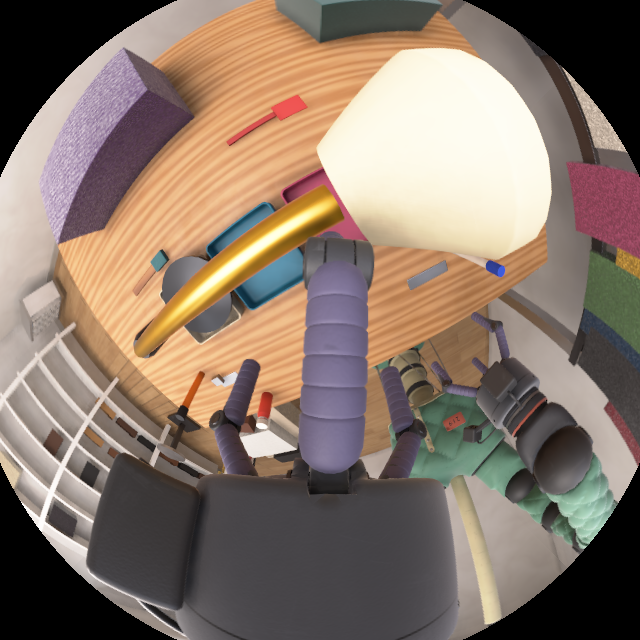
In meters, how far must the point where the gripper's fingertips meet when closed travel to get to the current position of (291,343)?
0.304

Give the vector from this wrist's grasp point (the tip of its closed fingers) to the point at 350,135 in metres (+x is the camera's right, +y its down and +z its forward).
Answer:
(0.008, -0.075, -0.078)

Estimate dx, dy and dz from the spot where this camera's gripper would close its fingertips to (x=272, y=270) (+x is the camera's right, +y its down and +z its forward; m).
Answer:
(-0.083, -0.095, 0.217)

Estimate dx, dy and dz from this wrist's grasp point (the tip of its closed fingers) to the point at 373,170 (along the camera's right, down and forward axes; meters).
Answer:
(0.015, -0.059, -0.075)

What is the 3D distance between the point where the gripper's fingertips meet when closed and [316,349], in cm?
9.1

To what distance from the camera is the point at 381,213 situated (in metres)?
0.067

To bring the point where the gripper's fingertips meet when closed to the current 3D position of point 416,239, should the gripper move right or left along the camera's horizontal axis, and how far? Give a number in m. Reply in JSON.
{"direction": "right", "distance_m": 0.036}

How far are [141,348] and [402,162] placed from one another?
25.8 cm

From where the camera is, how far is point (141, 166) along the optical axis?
21.4cm

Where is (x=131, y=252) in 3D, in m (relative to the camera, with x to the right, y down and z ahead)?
(-0.401, -0.144, 0.306)

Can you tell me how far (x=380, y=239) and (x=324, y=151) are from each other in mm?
44

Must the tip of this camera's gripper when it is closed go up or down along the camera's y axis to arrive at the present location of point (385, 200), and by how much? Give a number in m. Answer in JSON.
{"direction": "up", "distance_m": 0.052}

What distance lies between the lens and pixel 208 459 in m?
2.590

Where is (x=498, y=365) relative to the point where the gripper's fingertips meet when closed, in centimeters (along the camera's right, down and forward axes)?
(19.7, 4.0, 4.2)

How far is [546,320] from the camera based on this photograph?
47.6 centimetres

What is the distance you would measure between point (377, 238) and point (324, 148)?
0.044m

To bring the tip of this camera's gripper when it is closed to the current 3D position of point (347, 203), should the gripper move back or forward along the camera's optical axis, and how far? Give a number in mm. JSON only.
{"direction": "back", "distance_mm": 60}

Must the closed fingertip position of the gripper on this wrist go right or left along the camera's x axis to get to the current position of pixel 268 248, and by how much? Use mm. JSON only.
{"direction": "left", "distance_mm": 27}

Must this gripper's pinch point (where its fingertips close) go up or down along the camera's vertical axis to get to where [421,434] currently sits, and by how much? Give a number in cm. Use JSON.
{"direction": "down", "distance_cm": 5.5}

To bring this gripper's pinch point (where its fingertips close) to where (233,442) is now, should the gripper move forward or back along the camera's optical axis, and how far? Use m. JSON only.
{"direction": "back", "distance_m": 0.042}
